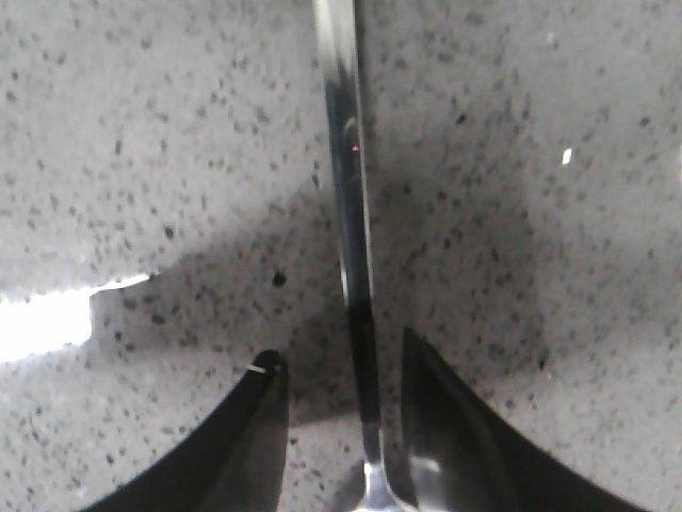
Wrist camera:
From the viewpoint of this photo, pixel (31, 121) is 0.111 m away.
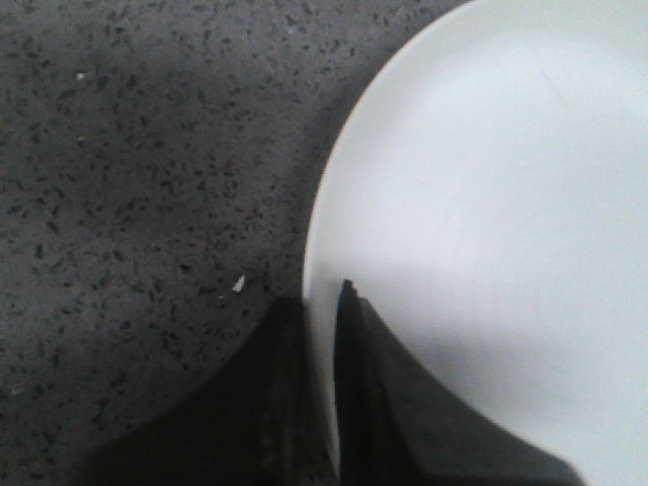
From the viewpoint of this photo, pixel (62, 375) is 0.119 m away.
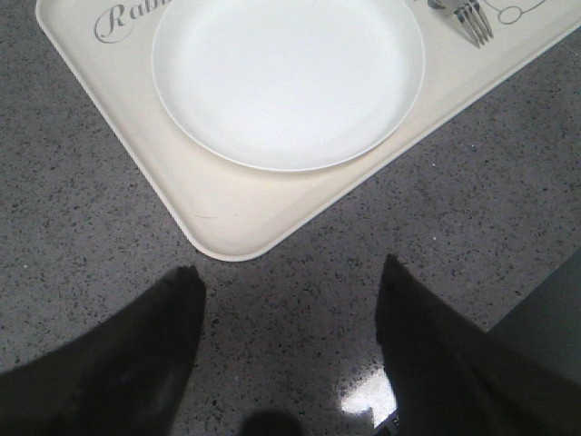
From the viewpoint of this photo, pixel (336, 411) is 0.237 m away.
